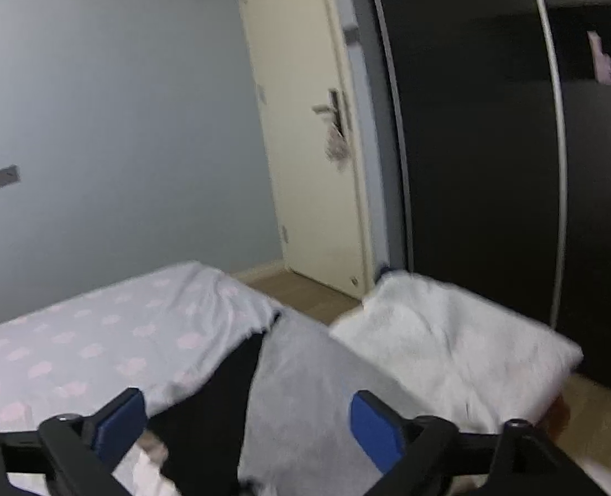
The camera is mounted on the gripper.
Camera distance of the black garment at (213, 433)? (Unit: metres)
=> 0.30
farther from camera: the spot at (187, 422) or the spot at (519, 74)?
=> spot at (519, 74)
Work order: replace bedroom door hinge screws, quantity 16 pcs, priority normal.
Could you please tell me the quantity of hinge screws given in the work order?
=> 16 pcs
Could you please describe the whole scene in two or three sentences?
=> This is a bedroom with a pale, patterned bed in the foreground and some black, grey and white fabric items lying on or near it. Behind the bed are a plain bluish-grey wall and a closed cream door, with large dark panels to the right. Parts of a gripper with blue pads show along the bottom edge.
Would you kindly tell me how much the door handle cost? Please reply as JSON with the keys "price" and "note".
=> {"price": null, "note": "The price of the door handle can't be told from the photo."}
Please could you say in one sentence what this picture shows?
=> The picture shows a bedroom seen from a gripper's camera, with fabric items by a bed, a closed door and dark panels.
